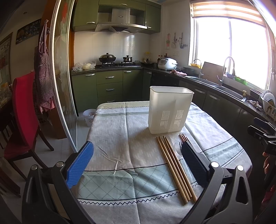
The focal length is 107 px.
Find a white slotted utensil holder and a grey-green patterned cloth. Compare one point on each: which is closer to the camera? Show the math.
White slotted utensil holder: pixel (170, 110), depth ≈ 32.6 cm
Grey-green patterned cloth: pixel (120, 134), depth ≈ 36.3 cm
Comparison: 32.6 < 36.3
Answer: white slotted utensil holder
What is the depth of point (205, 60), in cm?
132.5
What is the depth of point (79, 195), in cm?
16.0
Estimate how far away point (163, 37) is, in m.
1.795
